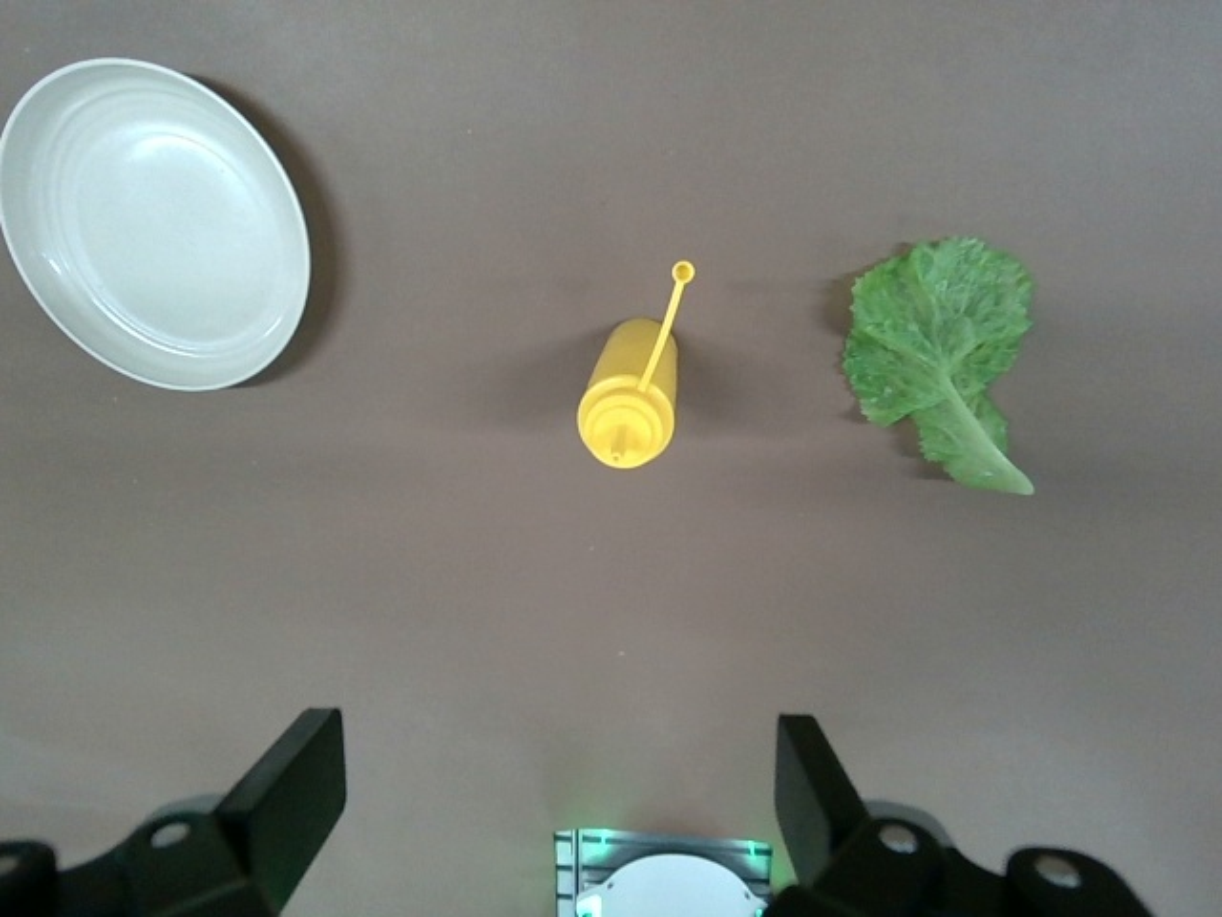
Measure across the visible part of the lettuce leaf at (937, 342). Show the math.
Real span ≈ 13.8 cm
Endpoints: (937, 241), (937, 461)
Span in pixels = 461 − 241 = 220 px
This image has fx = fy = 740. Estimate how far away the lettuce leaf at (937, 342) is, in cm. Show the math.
Depth = focal length × real span / span in pixels = 740 × 13.8 / 220 = 46.4 cm
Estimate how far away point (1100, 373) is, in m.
0.47
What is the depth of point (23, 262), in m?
0.47
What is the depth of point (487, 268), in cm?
47.4
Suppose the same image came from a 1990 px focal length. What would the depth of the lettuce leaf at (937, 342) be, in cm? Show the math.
Depth = focal length × real span / span in pixels = 1990 × 13.8 / 220 = 124.8 cm
